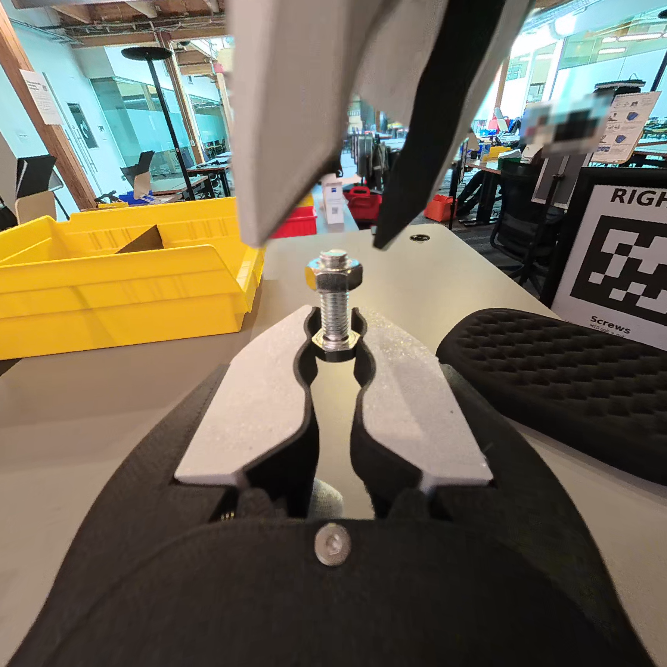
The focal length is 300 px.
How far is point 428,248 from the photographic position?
0.490 meters

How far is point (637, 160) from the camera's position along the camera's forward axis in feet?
11.378

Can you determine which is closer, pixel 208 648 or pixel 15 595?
pixel 208 648

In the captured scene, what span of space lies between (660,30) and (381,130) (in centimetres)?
410.1

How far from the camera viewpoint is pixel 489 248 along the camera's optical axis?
3.372m

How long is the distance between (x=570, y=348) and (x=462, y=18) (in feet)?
0.817

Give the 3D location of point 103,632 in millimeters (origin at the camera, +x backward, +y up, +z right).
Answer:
(-40, -40, -31)

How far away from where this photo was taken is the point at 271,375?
0.291ft

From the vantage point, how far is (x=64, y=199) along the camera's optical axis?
3.990m

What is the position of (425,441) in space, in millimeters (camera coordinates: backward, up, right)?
(-70, -25, 22)

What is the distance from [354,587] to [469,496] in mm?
29

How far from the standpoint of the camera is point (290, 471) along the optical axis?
7.0 cm

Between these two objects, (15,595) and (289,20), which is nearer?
(289,20)

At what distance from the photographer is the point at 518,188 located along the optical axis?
83.30 inches

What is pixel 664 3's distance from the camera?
14.336ft

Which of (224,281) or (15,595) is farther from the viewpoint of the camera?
(224,281)

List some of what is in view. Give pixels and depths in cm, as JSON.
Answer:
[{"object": "black-and-white marker sign", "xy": [636, 268], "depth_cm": 48.2}, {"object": "beige table", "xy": [54, 423], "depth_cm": 24.5}, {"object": "hex nut", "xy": [333, 275], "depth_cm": 9.3}, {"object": "steel bolt", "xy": [334, 318], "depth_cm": 10.3}, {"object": "yellow plastic bin", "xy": [104, 284], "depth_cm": 27.6}]

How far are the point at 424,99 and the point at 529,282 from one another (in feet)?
9.465
